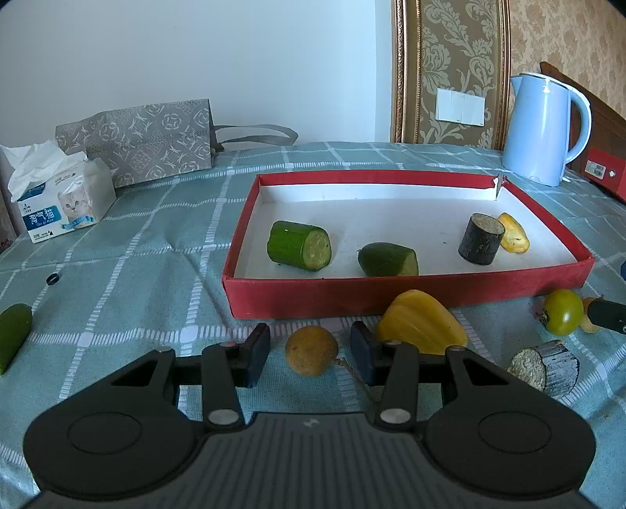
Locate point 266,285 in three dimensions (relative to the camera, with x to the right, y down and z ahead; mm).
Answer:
(-25, 14, 164)

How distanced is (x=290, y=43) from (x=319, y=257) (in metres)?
0.654

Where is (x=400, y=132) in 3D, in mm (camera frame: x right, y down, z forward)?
(228, -323, 664)

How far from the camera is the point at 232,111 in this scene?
65.8 cm

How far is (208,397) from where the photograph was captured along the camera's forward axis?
0.223ft

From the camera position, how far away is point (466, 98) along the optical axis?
63.5 cm

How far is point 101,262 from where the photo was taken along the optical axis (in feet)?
0.784

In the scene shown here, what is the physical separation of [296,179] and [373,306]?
19.6 centimetres

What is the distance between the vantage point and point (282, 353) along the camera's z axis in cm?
16.4

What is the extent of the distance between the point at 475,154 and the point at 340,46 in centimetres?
43.2

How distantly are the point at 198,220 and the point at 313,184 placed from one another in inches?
5.25

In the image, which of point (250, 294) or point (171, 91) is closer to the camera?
point (250, 294)

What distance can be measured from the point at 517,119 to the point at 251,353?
66.0 centimetres

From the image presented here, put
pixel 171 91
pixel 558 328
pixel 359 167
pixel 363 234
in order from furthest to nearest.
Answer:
pixel 171 91 > pixel 359 167 > pixel 363 234 > pixel 558 328

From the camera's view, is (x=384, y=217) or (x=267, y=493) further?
(x=384, y=217)

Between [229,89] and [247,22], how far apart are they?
18.7 cm

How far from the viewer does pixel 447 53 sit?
56.0 cm

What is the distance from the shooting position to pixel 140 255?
24.7 centimetres

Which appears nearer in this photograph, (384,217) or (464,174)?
(384,217)

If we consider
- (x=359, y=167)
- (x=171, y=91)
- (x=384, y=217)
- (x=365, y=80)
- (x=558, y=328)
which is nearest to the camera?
(x=558, y=328)

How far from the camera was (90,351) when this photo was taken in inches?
6.05

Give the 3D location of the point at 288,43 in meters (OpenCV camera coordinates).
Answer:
(-0.053, -0.542, 0.582)

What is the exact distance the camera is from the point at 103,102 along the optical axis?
55.3 cm
